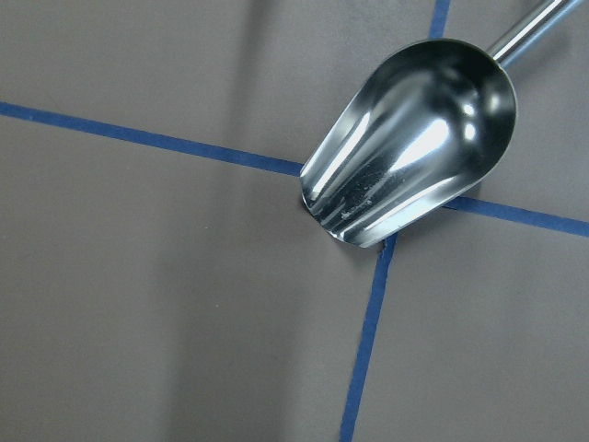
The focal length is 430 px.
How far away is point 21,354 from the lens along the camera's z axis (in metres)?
0.332

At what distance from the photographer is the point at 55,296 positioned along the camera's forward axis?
33.1 cm

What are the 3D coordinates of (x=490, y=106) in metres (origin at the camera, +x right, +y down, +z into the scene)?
(0.126, -0.073, 0.275)

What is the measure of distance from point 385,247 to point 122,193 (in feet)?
0.670

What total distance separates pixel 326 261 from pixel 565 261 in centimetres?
17.1

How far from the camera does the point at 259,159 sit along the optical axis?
321mm

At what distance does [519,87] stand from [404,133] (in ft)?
0.309

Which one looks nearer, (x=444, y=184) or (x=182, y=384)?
(x=444, y=184)

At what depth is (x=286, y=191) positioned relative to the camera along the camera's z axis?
320 mm

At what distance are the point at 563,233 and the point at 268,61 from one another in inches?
9.84

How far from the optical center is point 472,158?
0.286 metres

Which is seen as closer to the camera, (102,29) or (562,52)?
(562,52)

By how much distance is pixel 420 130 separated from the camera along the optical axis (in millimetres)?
296

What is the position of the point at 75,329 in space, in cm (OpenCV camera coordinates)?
(-17.1, 8.5, 33.0)

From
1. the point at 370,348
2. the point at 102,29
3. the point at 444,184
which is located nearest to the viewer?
the point at 444,184

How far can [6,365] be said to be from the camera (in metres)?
0.333

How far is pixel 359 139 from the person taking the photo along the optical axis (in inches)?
11.89

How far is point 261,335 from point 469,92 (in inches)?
8.84

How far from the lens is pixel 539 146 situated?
0.306 meters

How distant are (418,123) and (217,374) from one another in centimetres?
23.4

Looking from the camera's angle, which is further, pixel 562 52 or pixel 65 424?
pixel 65 424

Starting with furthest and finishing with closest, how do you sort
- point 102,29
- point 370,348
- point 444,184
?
point 102,29
point 370,348
point 444,184

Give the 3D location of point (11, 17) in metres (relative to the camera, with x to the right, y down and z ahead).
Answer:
(-0.228, -0.163, 0.339)
